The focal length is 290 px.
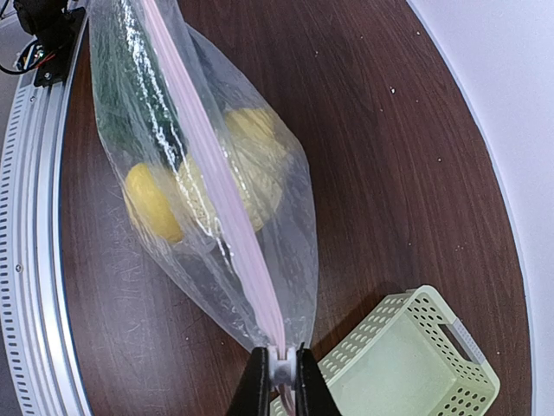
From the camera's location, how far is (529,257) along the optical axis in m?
0.398

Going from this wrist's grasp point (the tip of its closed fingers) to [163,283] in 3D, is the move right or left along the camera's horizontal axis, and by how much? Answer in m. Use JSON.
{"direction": "left", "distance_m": 0.140}

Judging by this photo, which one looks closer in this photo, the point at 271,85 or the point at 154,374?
the point at 154,374

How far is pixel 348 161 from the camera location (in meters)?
0.392

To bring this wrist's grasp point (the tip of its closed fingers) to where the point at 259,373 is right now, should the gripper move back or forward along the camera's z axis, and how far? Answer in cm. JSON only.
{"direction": "back", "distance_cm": 1.7}

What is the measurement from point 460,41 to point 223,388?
0.729 m

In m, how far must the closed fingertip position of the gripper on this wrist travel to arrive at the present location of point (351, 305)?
0.272

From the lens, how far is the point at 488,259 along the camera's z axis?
38.9 centimetres

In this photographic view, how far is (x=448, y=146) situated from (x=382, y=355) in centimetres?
34.3

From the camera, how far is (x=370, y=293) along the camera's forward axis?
0.349m

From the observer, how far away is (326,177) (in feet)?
1.253

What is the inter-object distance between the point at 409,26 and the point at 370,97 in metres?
0.263

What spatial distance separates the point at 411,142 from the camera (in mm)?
419

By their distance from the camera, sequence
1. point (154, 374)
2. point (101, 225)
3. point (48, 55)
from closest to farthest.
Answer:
1. point (154, 374)
2. point (101, 225)
3. point (48, 55)

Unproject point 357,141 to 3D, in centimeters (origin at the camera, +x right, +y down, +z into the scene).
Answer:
(10.8, -9.1, 40.3)

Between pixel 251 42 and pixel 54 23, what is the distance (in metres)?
0.343

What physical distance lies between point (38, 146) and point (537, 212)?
32.29 inches

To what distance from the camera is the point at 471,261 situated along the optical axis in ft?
1.255

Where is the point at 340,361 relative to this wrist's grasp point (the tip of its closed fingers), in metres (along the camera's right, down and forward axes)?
(0.059, 0.103, 0.174)

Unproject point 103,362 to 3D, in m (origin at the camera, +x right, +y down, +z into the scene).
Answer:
(-0.217, 0.191, 0.278)

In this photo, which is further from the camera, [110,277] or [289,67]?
[289,67]

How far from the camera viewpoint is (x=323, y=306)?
1.107ft

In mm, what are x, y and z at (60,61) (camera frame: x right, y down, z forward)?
(-381, -249, 363)

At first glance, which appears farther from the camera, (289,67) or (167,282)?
(289,67)

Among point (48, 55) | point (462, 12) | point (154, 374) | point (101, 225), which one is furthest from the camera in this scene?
point (462, 12)

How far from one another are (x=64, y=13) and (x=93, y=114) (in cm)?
20.7

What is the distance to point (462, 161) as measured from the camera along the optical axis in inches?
16.89
